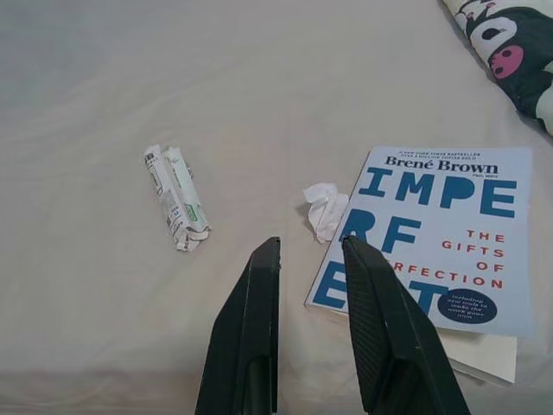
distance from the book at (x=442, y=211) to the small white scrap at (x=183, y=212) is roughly twenty-three centimetres
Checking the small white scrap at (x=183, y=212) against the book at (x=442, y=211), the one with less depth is the book.
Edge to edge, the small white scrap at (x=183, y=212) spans four centimetres.
